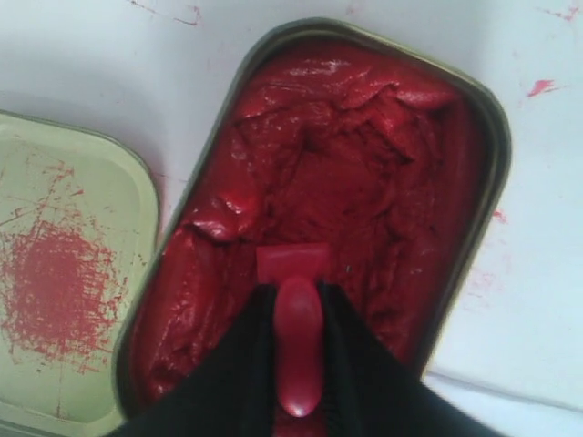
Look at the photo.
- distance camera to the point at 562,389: 16.7 cm.
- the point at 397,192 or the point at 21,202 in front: The point at 397,192.
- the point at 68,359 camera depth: 18.6 cm.
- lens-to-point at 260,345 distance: 8.5 cm.
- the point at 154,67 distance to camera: 15.9 cm.
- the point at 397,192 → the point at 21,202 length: 14.1 cm.
